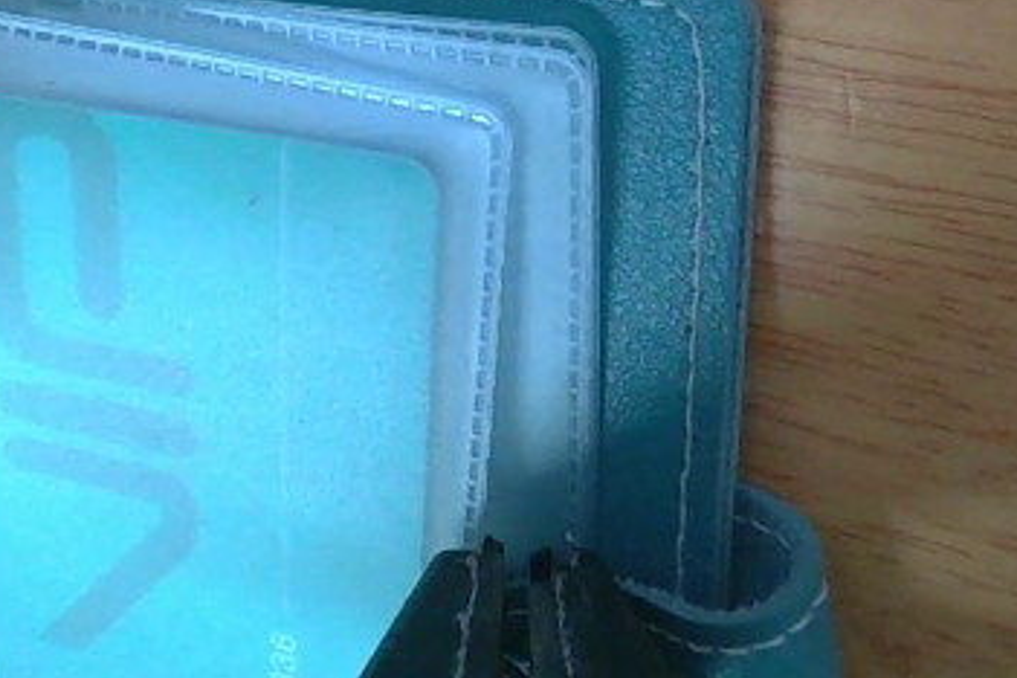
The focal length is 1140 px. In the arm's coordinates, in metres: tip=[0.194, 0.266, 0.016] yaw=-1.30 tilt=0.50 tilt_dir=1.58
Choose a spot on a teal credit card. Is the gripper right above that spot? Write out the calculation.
Teal credit card: at (172, 444)
Going straight down, the gripper lands at: (517, 610)
Gap right in the image ≈ -0.030 m
Gap up in the image ≈ 0.010 m
Image right, in the arm's axes = (cos(yaw), sin(yaw)) = (cos(-1.30), sin(-1.30)) = (0.267, -0.964)
Image up, in the arm's axes = (-sin(yaw), cos(yaw)) = (0.964, 0.267)
Move = gap right * image right + gap up * image up = -0.030 * (0.267, -0.964) + 0.010 * (0.964, 0.267) = (0.002, 0.032) m
New position = tip + move = (0.194, 0.266) + (0.002, 0.032) = (0.196, 0.298) m
Length of the move = sqrt(0.002^2 + 0.032^2) = 0.032 m
Lined up (within 0.02 m)? 0.032 >= 0.02, so no
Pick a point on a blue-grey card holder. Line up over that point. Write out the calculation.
Blue-grey card holder: at (662, 215)
Going straight down, the gripper lands at: (517, 610)
Gap right in the image ≈ 0.010 m
Gap up in the image ≈ 0.035 m
Image right, in the arm's axes = (cos(yaw), sin(yaw)) = (cos(-1.30), sin(-1.30)) = (0.267, -0.964)
Image up, in the arm's axes = (-sin(yaw), cos(yaw)) = (0.964, 0.267)
Move = gap right * image right + gap up * image up = 0.010 * (0.267, -0.964) + 0.035 * (0.964, 0.267) = (0.036, 0.000) m
New position = tip + move = (0.194, 0.266) + (0.036, 0.000) = (0.230, 0.266) m
Length of the move = sqrt(0.036^2 + 0.000^2) = 0.036 m
Lined up to begin with (within 0.02 m)? 0.036 >= 0.02, so no
